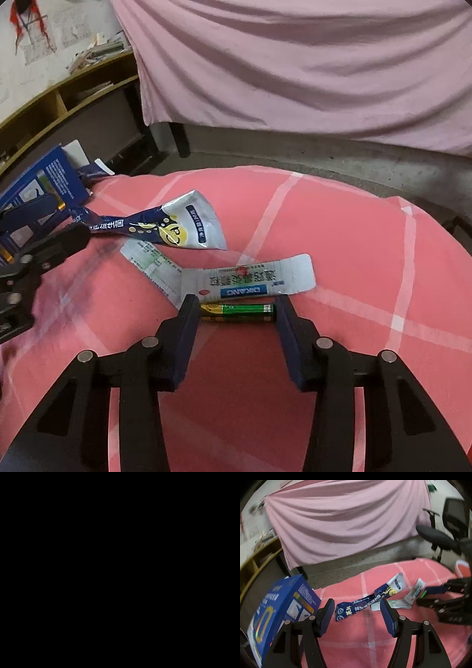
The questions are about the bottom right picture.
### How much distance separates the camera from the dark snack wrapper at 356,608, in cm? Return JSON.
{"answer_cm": 13.3}

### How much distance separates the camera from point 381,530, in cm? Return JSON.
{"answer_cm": 77.6}

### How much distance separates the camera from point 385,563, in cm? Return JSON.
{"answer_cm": 105.3}

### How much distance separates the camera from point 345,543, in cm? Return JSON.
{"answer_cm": 83.4}

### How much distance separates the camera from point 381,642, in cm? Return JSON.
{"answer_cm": 9.6}

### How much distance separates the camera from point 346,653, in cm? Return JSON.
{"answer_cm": 8.7}

